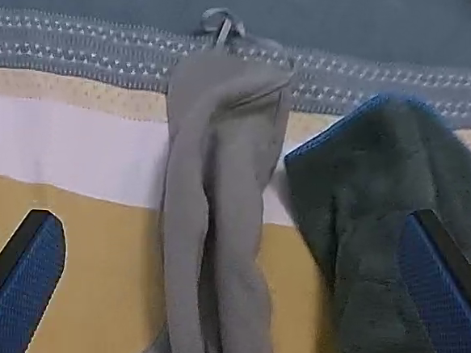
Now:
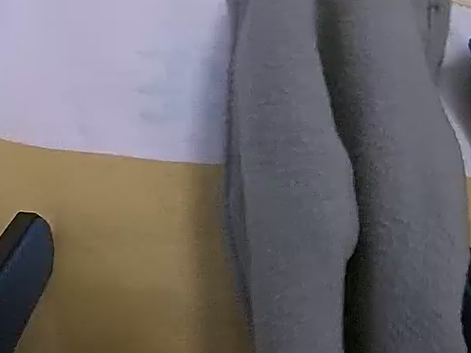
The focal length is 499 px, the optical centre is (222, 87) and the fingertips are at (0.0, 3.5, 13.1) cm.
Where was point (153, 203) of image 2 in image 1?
[126, 225]
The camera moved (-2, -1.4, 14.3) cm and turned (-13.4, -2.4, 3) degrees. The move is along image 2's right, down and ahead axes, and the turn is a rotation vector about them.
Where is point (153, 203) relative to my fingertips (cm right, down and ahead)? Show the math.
Same point in image 1: (126, 225)
Lens distortion: small
With the camera's turn undone = (126, 225) rotated by (13.4, 2.4, -3) degrees = (155, 109)
Shift in y = 109 - 203 = -94 px
Pixels from centre = 109 - 87 = 22 px
Depth = (focal length * move down - pixels from centre * move ahead) / shift = (499 * (-1.4) - 22 * 14.3) / (-94) = (-698.6 - 314.6) / (-94) = -1013.2 / (-94) = 10.8 cm
Right of the camera = (x - centre x) * depth / focal length = (153 - 222) * 10.8 / 499 = -1.5 cm
Down from the camera = (y - centre y) * depth / focal length = (203 - 87) * 10.8 / 499 = 2.5 cm
Offset = (right, down, depth) - fingertips = (-1.5, 2.5, 10.8) - (0.0, 3.5, 13.1) = (-1.5, -1.0, -2.3) cm
Would the fingertips close on that exact spot? maybe
